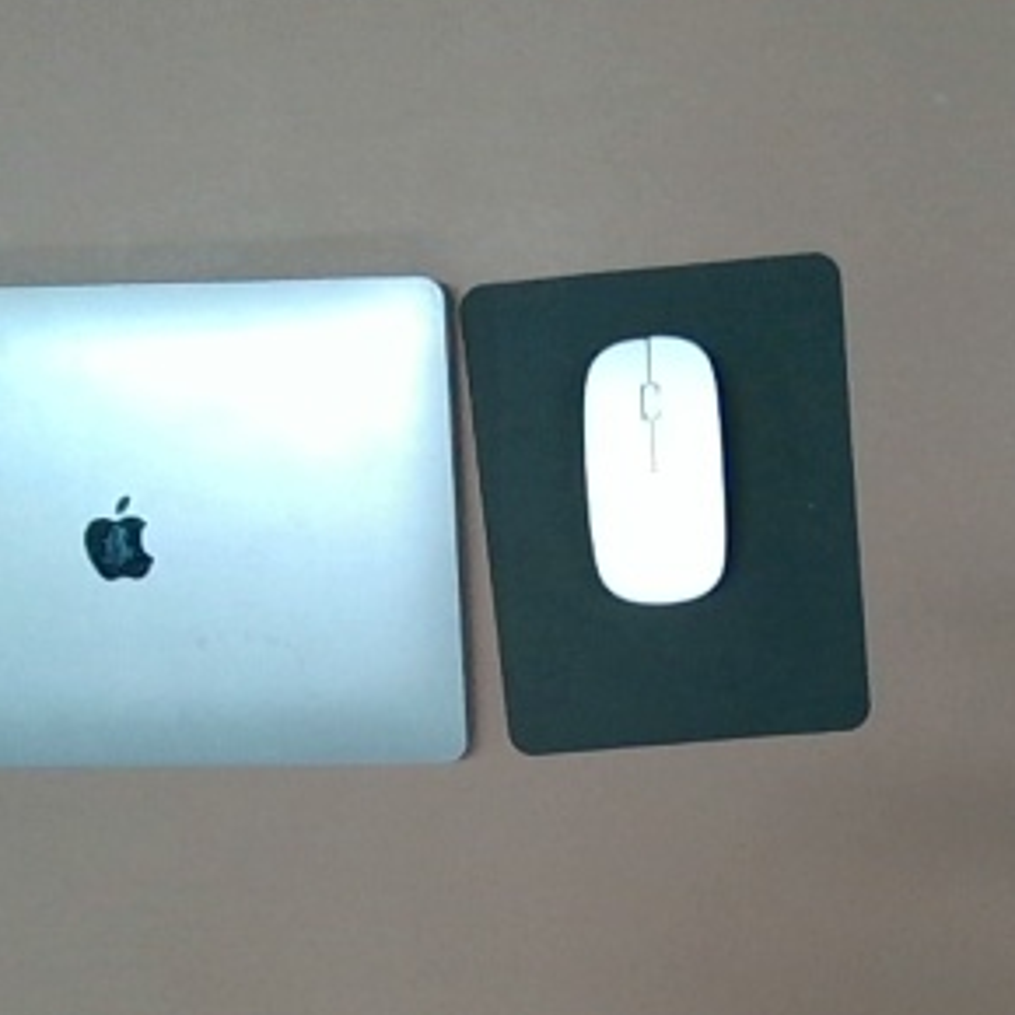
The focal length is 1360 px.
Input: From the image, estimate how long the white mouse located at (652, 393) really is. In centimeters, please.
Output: 11.4 cm
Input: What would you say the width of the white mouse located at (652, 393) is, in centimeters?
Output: 5.9 cm
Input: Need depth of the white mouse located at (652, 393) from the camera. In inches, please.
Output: 22.7 in
